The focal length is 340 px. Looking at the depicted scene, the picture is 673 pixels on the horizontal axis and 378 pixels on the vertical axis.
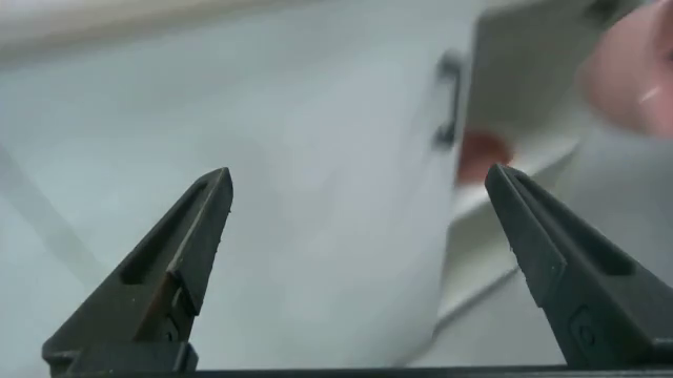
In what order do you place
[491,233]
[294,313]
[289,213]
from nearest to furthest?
[289,213], [294,313], [491,233]

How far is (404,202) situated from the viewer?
43.2cm

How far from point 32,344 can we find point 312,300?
266mm

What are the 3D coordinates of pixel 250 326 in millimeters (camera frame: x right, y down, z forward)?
(-93, 149, 389)

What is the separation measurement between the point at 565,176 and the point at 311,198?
65.0 centimetres

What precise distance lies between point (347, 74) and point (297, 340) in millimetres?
344

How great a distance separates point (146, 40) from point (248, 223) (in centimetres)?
16.6

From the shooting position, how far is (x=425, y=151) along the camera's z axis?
406mm

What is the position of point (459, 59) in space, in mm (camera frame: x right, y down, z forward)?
(135, -145, 363)

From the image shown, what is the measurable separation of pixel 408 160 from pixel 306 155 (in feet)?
0.46

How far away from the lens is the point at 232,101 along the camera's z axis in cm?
25.2

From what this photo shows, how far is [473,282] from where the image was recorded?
80.1 centimetres

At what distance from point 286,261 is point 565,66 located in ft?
2.13

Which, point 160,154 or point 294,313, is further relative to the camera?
point 294,313

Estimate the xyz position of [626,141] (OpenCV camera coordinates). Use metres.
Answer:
(0.544, -0.100, 0.621)

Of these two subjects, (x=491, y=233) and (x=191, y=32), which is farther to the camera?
(x=491, y=233)

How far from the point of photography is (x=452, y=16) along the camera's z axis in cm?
32.8

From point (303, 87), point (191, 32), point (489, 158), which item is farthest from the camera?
point (489, 158)

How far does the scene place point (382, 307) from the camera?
539 millimetres

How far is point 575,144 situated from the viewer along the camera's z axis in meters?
0.68

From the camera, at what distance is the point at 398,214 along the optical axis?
1.435ft

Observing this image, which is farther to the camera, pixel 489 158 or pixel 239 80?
pixel 489 158

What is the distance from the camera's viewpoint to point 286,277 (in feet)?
1.25
